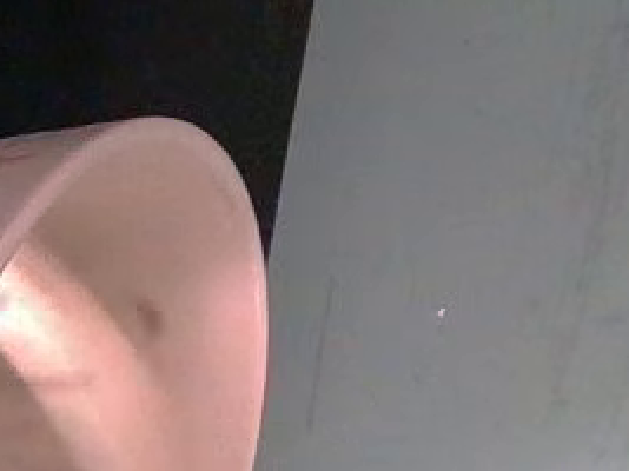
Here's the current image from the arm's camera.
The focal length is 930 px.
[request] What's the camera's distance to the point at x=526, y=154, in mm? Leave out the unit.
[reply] 728
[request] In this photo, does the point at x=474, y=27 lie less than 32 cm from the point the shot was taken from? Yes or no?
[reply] No
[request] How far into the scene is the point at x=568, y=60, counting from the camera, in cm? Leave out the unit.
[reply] 72.9
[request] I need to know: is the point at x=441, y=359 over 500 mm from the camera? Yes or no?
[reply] Yes
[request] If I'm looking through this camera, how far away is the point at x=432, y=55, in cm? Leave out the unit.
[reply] 76.0
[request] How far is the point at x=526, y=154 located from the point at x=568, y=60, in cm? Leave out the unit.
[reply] 8.1
